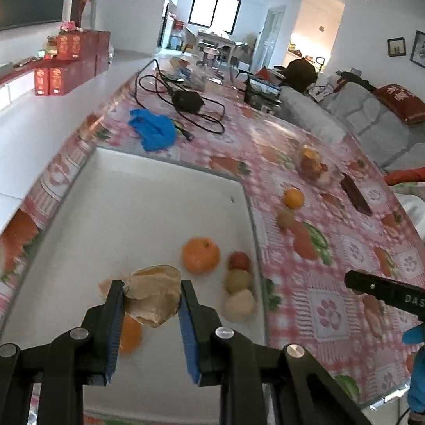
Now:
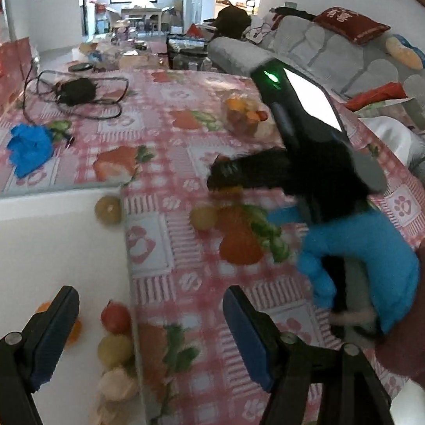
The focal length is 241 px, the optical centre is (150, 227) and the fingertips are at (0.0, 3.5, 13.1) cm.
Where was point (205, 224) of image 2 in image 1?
[288, 225]
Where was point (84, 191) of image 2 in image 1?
[214, 176]
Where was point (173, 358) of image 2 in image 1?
[267, 300]
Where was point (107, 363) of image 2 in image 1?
[237, 287]
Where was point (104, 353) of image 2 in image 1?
[239, 279]
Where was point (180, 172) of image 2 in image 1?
[268, 188]
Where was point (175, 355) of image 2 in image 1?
[268, 298]
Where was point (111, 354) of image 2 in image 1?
[244, 280]
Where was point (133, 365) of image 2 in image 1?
[254, 292]
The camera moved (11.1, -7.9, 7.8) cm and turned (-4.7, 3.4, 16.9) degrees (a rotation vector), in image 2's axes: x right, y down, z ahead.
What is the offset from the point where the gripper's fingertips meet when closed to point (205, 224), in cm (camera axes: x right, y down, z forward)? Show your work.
Match in image 1: (288, 225)
Lens distortion: too large to triangulate
Estimated depth ≈ 22.8 cm
Right of the camera ≈ 5.4 cm
Down from the camera ≈ -0.3 cm
Offset = (right, down, depth) − fingertips = (5.4, -0.3, 22.8) − (0.0, 3.5, 13.1) = (5.4, -3.8, 9.7) cm
If I closed now, would that point be between the fingertips? no
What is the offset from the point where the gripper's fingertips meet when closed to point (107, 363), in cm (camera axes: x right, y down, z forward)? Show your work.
Match in image 1: (237, 287)
Lens distortion: too large to triangulate
Estimated depth ≈ 14.4 cm
Right of the camera ≈ -2.9 cm
Down from the camera ≈ 9.3 cm
Offset = (right, down, depth) − fingertips = (-2.9, 9.3, 14.4) − (0.0, 3.5, 13.1) = (-2.9, 5.8, 1.3) cm
If I closed now, would that point be between the fingertips? no
